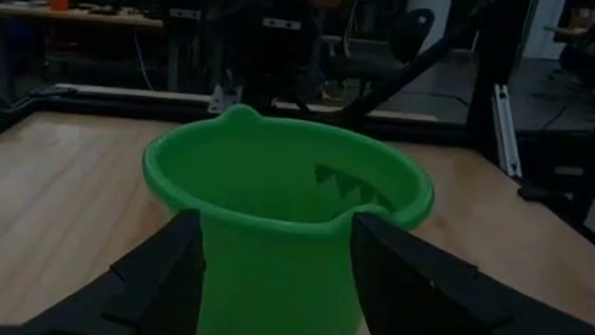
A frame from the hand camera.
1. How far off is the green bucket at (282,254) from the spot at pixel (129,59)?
About 3.49 m.
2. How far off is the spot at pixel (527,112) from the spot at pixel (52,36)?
About 3.87 m.
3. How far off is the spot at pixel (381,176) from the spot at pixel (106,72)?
About 3.55 m.
